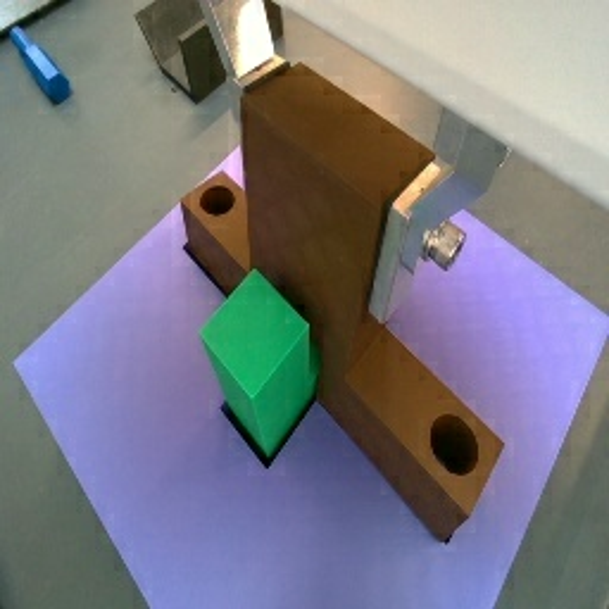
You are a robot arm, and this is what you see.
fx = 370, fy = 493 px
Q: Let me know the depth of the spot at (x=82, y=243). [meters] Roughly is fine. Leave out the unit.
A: 0.30
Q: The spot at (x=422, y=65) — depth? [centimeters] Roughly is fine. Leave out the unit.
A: 7
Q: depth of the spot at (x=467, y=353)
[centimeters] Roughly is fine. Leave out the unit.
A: 19
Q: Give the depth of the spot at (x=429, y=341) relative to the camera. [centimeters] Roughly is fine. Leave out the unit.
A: 20
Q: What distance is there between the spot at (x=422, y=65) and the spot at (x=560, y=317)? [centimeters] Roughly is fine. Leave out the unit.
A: 18
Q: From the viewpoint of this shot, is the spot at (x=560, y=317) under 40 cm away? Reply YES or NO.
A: YES
